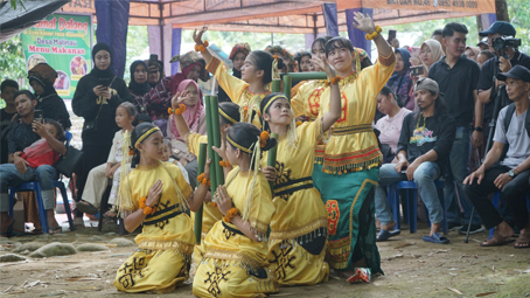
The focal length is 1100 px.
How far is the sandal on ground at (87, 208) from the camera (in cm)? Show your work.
Edge pixels: (76, 203), (97, 213)
Actual size ≈ 29.0 cm
Size in the image = sqrt((97 - 76)^2 + (213 - 203)^2) = 23 px
Distance = focal length * actual size / size in the image = 1100 * 29.0 / 23 = 1387.0 cm
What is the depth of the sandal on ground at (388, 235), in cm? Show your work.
Edge pixels: (377, 234), (399, 234)
Actual size ≈ 23.9 cm
Size in the image = 399 - 377 = 22 px
Distance = focal length * actual size / size in the image = 1100 * 23.9 / 22 = 1195.0 cm
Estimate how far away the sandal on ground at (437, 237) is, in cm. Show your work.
Edge pixels: (422, 237), (449, 240)
Actual size ≈ 27.6 cm
Size in the image = sqrt((449 - 422)^2 + (240 - 237)^2) = 27 px
Distance = focal length * actual size / size in the image = 1100 * 27.6 / 27 = 1124.4 cm
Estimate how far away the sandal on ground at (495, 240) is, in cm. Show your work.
Edge pixels: (481, 242), (515, 240)
Actual size ≈ 32.0 cm
Size in the image = sqrt((515 - 481)^2 + (242 - 240)^2) = 34 px
Distance = focal length * actual size / size in the image = 1100 * 32.0 / 34 = 1035.3 cm
